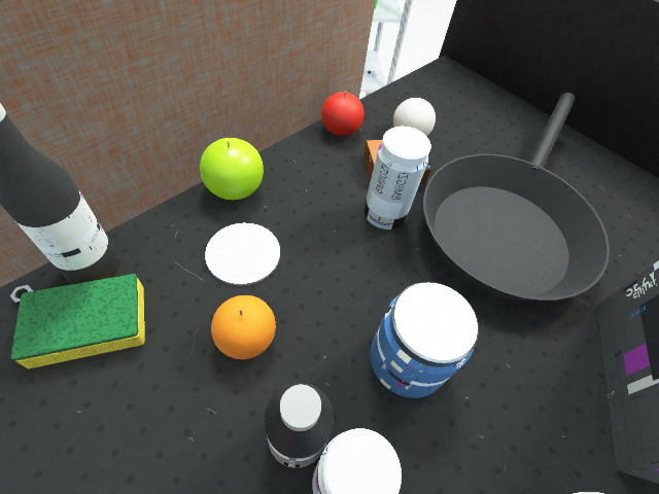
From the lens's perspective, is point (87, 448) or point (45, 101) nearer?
point (87, 448)

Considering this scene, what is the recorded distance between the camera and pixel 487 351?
0.464 meters

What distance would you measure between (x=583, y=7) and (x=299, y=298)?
0.616 m

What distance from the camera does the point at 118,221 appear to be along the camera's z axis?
0.800 metres

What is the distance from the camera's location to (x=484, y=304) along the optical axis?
0.500 m

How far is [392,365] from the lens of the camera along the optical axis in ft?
1.255

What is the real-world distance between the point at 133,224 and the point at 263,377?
10.43 inches

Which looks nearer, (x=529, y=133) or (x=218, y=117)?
(x=529, y=133)

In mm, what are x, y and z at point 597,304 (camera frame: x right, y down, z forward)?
(340, 73, 514)

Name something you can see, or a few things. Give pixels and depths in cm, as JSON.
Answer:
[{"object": "sponge", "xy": [78, 321], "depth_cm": 41.1}, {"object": "ball", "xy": [415, 115], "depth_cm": 61.2}, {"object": "coaster", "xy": [242, 254], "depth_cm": 50.6}, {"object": "pan", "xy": [517, 223], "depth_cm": 57.5}]

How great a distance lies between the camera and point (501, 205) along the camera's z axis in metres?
0.593

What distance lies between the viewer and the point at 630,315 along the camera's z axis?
0.446 m

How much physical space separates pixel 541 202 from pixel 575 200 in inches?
1.72

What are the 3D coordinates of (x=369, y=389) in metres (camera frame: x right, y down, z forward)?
(0.042, 0.151, 0.428)

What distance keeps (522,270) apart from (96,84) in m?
0.662

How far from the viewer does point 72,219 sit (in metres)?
0.388

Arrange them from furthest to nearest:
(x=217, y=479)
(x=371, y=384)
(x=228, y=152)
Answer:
(x=228, y=152), (x=371, y=384), (x=217, y=479)

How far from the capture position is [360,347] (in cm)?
45.4
